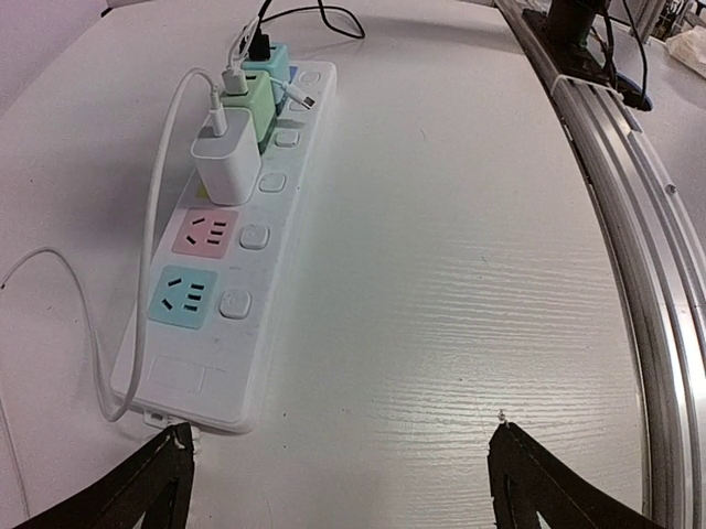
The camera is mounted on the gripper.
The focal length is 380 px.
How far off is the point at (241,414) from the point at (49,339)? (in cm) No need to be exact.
16 cm
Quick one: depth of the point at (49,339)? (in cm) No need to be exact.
20 cm
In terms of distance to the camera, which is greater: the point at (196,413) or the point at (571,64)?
the point at (571,64)
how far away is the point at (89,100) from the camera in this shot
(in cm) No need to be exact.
34 cm
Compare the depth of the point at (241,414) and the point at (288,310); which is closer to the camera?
the point at (241,414)
